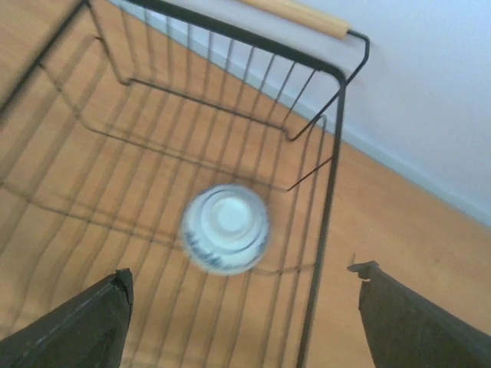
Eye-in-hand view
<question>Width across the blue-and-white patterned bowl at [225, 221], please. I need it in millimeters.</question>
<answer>I'd say 111 millimeters.</answer>
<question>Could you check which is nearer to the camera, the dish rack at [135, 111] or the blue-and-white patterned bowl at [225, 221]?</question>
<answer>The blue-and-white patterned bowl is in front.</answer>
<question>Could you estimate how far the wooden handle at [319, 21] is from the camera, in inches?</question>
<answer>I'd estimate 12.5 inches.</answer>
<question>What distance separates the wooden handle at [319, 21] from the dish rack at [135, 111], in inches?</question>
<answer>Around 11.1 inches.</answer>
